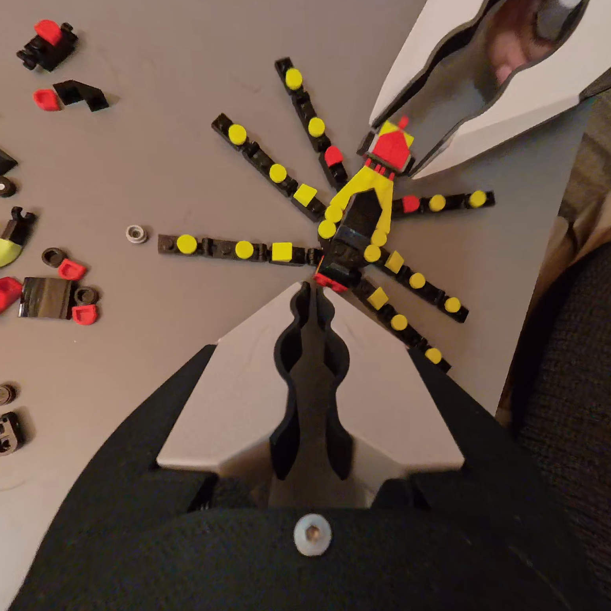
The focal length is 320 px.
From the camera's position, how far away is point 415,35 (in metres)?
0.133

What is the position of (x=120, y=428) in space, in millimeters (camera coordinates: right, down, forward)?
(-41, 28, 72)

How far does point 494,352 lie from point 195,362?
16.7cm

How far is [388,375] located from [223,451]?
0.045 meters

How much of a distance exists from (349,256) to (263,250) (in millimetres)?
40

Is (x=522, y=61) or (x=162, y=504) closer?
(x=162, y=504)

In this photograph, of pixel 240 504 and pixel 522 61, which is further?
pixel 522 61

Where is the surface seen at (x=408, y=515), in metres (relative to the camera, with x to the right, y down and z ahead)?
(0.017, 0.035, 0.051)

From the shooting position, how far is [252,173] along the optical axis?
6.47 inches

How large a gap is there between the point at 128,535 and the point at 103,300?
0.355 feet

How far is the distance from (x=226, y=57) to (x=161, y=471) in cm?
19.5

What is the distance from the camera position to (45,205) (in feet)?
0.457

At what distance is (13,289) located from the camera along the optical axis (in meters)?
0.128

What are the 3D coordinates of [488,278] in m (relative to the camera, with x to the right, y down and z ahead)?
(0.110, -0.016, 0.188)

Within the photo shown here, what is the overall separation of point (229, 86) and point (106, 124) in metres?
0.062

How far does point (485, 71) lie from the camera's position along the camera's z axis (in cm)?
21.8

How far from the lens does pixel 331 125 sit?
0.594ft

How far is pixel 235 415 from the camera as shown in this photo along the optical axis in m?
0.074

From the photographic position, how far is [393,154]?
0.505 feet

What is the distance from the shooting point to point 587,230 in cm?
27.8

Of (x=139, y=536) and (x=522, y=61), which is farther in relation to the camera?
(x=522, y=61)
